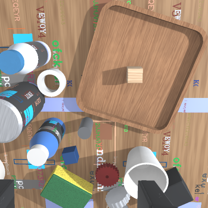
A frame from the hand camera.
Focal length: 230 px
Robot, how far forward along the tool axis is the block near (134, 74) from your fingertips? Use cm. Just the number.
23.5
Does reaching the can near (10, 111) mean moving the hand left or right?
left
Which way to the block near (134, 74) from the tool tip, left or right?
right
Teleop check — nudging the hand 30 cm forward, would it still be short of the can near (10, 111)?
No.
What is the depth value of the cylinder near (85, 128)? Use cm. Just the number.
39.6
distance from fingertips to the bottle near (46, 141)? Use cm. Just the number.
22.2
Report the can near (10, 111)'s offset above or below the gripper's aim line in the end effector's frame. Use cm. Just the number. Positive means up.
3.3
